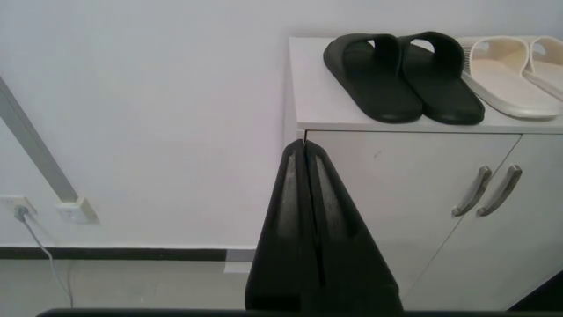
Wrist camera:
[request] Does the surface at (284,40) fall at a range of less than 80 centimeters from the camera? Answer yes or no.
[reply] yes
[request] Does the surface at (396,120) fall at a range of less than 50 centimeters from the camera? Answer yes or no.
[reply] yes
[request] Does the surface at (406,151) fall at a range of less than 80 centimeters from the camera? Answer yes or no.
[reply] yes
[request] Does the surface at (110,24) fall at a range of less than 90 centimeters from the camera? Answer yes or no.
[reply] yes
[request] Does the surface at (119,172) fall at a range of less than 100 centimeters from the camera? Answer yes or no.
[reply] yes
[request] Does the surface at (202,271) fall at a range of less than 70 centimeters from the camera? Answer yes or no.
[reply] no
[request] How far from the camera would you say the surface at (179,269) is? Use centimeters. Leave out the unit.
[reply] 102.4
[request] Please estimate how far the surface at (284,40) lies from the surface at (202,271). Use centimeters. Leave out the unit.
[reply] 83.3
